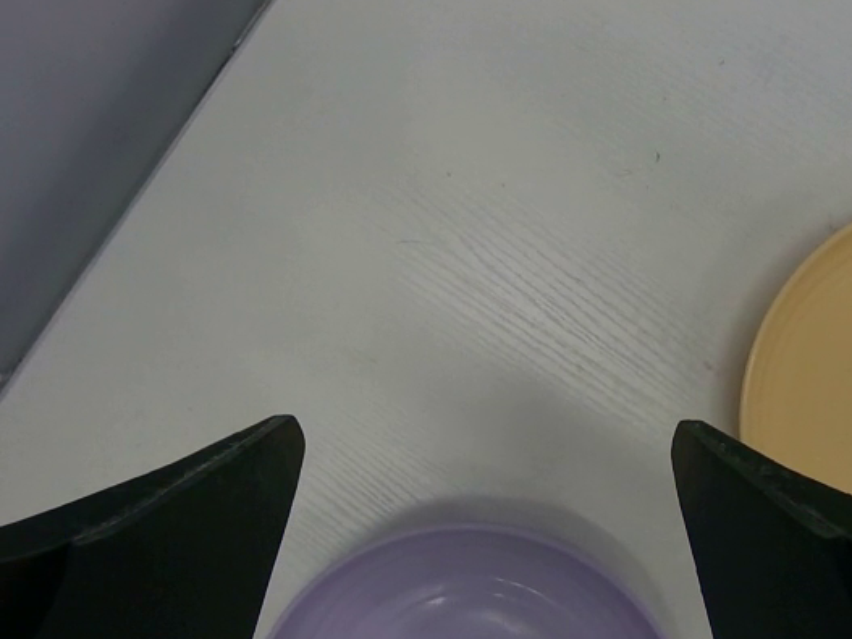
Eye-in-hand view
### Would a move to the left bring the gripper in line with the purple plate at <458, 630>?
Yes.

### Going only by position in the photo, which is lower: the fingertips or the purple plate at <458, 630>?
The purple plate at <458, 630>.

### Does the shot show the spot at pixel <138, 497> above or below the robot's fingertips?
Below.

